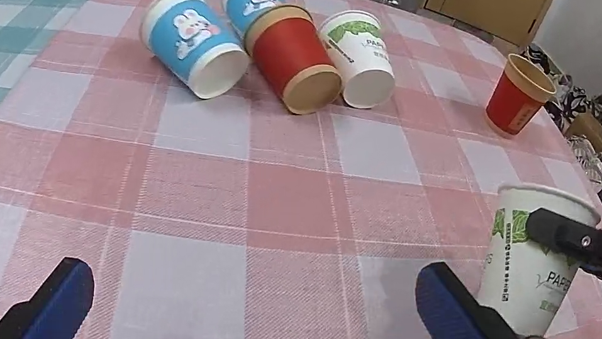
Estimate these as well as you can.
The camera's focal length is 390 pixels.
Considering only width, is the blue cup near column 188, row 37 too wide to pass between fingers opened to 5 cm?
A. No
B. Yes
B
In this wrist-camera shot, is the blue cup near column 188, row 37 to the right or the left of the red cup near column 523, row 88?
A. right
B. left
B
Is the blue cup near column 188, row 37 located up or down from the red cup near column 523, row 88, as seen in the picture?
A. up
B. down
A
